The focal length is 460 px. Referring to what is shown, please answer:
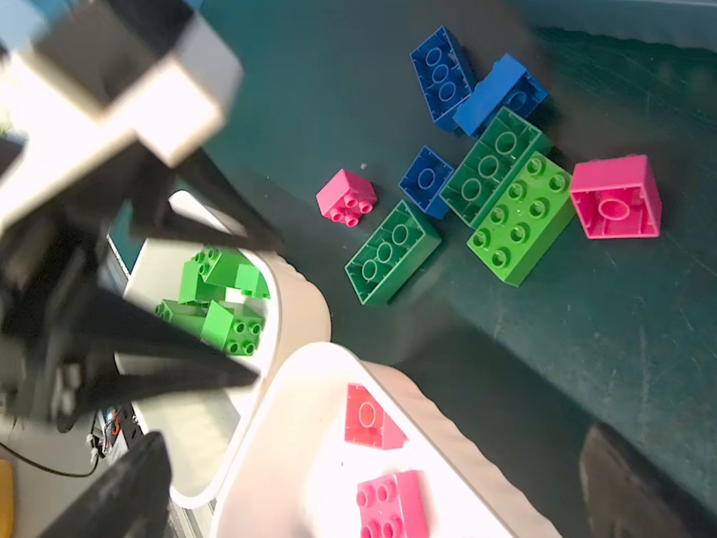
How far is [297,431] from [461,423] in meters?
0.104

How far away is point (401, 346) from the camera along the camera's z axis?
12.27 inches

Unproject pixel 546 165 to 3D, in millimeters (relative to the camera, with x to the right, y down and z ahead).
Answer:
(101, -53, 240)

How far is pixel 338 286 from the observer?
35.9 centimetres

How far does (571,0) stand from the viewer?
20.4cm

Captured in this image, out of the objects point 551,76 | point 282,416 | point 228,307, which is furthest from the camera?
point 228,307

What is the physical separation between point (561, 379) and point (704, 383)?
0.060 metres

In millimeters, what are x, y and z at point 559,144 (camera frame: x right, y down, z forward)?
(116, -68, 256)

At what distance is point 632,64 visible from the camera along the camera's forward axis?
234 mm

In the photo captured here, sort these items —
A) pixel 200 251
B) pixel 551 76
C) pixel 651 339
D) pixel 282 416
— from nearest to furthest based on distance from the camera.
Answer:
pixel 651 339
pixel 551 76
pixel 282 416
pixel 200 251

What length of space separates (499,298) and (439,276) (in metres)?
0.043

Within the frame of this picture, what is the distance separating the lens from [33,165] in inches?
6.03

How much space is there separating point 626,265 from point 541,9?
13.5 cm

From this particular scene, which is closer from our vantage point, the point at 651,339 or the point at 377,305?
the point at 651,339

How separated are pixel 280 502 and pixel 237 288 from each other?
15.7 cm

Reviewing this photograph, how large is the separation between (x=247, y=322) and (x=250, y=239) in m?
0.161

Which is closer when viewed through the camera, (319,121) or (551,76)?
(551,76)

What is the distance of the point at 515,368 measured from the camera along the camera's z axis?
25.9cm

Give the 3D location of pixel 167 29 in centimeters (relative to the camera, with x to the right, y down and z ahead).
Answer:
(-5.4, -6.4, 12.3)

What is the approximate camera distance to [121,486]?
0.085 metres

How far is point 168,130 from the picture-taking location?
0.143 metres

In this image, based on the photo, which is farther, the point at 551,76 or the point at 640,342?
the point at 551,76

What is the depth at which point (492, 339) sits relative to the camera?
270 mm
